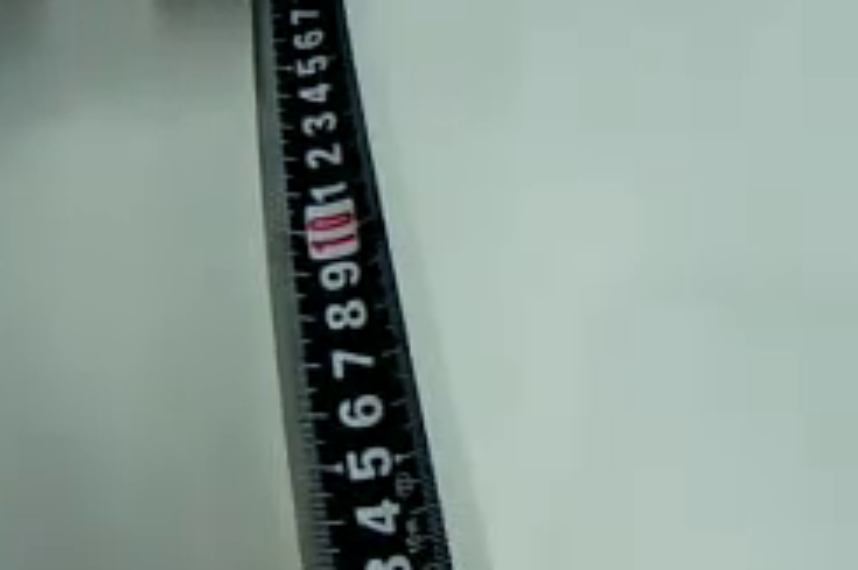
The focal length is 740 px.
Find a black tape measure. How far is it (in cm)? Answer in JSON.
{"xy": [376, 529], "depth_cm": 12.5}
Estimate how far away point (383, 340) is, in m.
0.142
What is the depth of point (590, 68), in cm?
18.9
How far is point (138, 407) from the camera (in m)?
0.151
